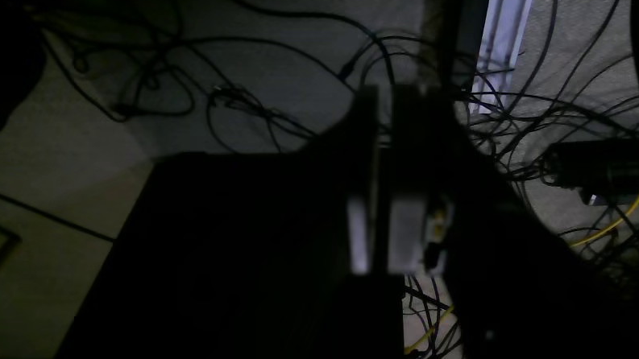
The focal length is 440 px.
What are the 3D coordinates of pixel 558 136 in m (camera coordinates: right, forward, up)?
(0.541, 0.914, 0.096)

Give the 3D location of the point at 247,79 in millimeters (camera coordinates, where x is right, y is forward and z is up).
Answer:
(-139, 902, 203)

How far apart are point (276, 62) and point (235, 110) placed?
0.499 ft

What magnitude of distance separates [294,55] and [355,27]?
0.441ft

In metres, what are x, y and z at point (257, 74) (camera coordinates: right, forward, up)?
(-0.119, 0.890, 0.211)

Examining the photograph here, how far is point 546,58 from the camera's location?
0.796 m

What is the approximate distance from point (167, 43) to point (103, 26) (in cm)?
11.4

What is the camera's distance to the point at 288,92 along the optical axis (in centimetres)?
90.9

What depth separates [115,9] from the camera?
84.2 centimetres

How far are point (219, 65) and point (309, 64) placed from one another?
7.01 inches

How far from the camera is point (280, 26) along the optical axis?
813mm

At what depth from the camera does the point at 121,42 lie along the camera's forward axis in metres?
0.890

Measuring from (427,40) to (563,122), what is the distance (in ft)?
1.246

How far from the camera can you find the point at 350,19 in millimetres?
779

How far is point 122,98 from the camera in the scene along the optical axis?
3.169 ft

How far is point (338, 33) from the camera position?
801 mm

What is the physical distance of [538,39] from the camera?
77.3cm

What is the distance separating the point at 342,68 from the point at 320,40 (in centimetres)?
6.9
